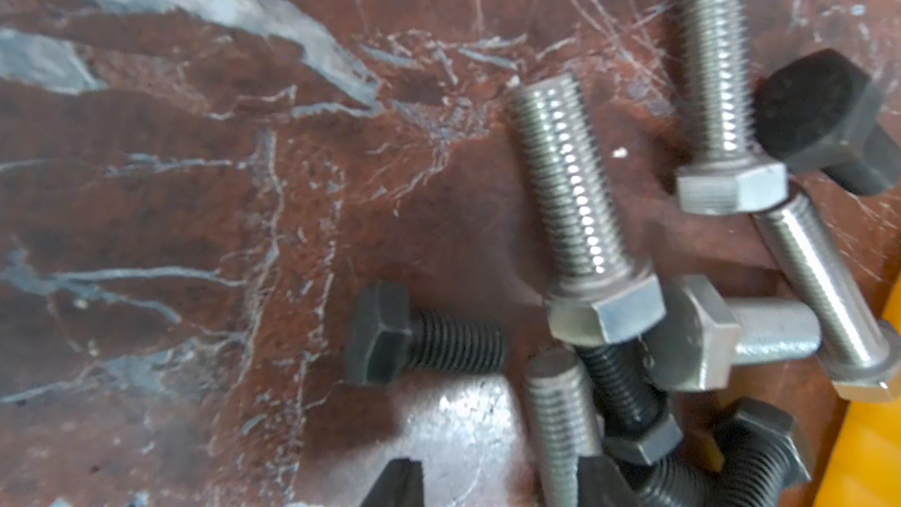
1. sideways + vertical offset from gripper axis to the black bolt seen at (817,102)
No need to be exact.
In the gripper's own frame, pointing the fingers straight at the black bolt seen at (817,102) calls for a shift of 7 cm to the right and 6 cm up.
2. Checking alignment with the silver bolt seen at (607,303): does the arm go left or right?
To grasp the silver bolt seen at (607,303), the jaws have to slide right.
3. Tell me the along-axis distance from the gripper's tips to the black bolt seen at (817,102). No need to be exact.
The axial distance from the jaws to the black bolt seen at (817,102) is 4 cm.
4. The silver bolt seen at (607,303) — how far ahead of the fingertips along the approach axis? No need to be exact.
The axial distance from the jaws to the silver bolt seen at (607,303) is 1 cm.
